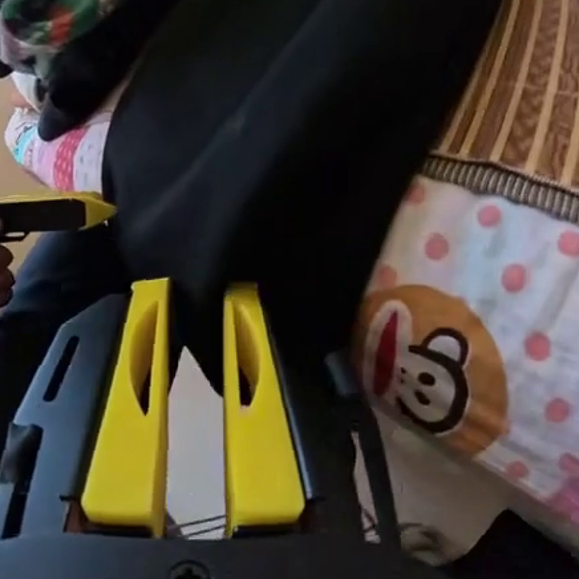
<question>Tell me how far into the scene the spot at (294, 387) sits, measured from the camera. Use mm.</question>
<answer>85 mm.</answer>
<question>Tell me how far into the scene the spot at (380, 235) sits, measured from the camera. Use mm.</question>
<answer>146 mm.</answer>
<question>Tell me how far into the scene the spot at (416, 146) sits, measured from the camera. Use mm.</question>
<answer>140 mm.</answer>
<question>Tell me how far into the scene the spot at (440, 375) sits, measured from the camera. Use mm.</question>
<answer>136 mm.</answer>
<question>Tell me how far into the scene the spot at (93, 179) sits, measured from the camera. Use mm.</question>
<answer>326 mm.</answer>
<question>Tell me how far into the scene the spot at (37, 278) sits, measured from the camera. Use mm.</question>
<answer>353 mm.</answer>
